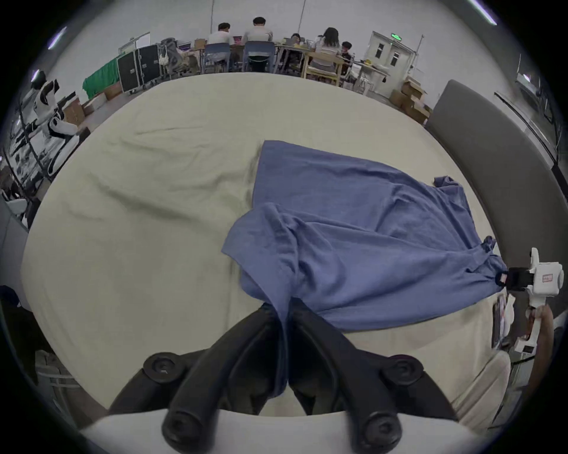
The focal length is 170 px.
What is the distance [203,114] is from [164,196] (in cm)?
30.9

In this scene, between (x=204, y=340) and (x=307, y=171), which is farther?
(x=307, y=171)

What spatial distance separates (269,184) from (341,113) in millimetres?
465

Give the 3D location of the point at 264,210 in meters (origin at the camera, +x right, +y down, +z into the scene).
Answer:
(-0.025, -0.023, 0.217)

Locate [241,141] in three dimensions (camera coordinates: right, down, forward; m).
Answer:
(-0.087, -0.176, 0.307)

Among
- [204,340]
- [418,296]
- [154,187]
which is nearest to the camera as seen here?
[204,340]

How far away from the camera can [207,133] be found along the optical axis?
0.316 metres

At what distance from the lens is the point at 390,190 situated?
25.9 cm

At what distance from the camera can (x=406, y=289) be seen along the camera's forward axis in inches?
6.79

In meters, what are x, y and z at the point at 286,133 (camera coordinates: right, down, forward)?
(0.005, -0.216, 0.346)

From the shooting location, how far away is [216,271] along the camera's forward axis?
0.180 metres

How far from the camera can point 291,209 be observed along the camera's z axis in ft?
0.707

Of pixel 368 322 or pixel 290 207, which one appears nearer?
pixel 368 322

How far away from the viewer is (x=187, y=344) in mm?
135

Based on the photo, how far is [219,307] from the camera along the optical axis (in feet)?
0.529

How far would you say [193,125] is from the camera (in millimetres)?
334

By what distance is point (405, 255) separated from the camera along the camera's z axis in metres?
0.186

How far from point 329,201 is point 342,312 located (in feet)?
0.472

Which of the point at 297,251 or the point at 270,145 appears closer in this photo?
the point at 297,251

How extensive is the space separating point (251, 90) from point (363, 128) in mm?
460

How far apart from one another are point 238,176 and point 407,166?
1.490ft

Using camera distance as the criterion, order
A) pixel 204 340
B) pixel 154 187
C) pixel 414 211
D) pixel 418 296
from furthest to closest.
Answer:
1. pixel 414 211
2. pixel 154 187
3. pixel 418 296
4. pixel 204 340

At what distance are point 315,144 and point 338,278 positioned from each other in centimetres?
29.6
